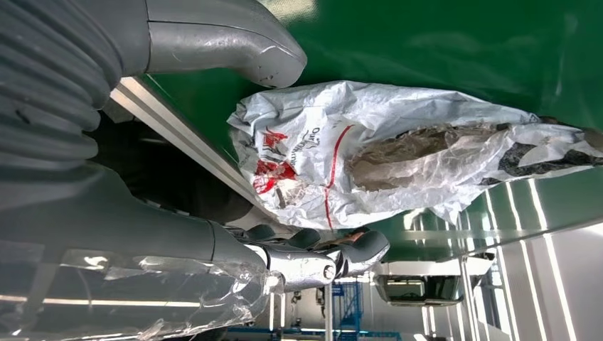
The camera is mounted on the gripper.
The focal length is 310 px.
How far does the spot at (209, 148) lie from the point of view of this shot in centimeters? Approx. 39.5 centimetres.
